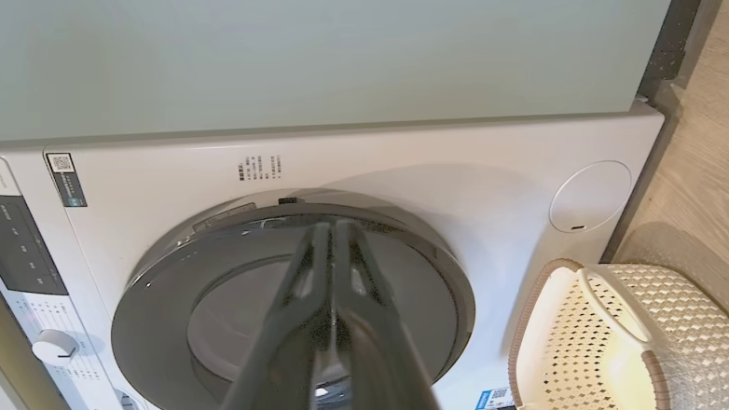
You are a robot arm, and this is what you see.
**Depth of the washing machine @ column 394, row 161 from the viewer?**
Looks like 49.7 cm.

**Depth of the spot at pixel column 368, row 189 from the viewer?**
Looks like 51.5 cm.

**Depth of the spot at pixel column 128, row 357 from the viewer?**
Looks like 56.4 cm.

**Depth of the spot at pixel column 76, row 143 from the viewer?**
Looks like 42.2 cm.

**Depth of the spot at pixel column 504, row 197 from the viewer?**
Looks like 55.9 cm.

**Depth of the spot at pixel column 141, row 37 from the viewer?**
Looks like 37.2 cm.

